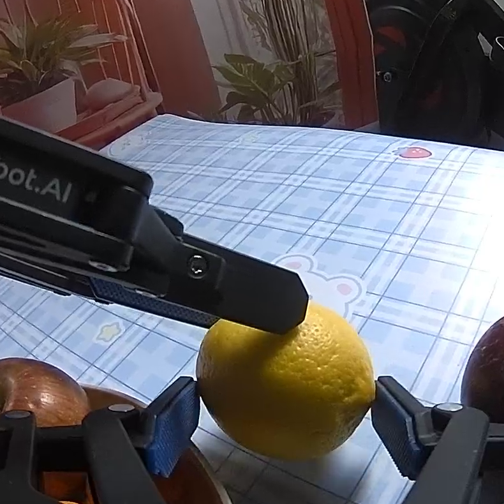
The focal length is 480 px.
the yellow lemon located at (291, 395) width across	4.8 cm.
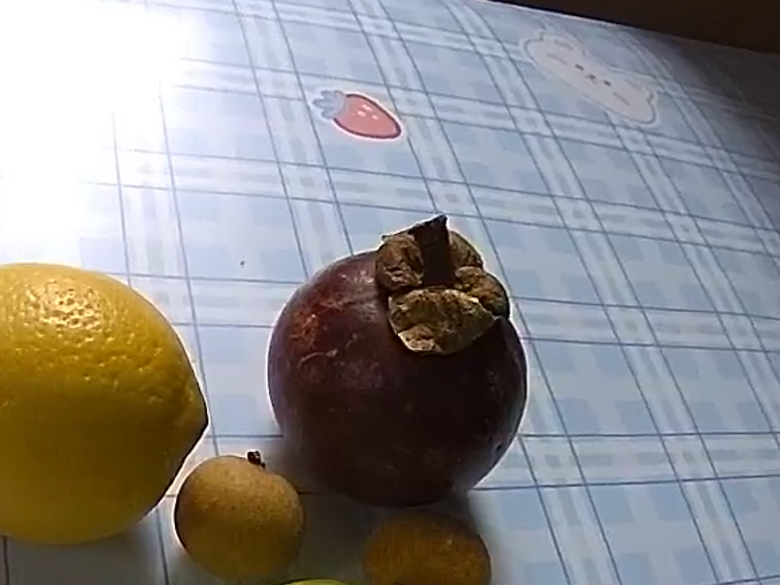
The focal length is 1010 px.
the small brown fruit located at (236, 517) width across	2.7 cm.
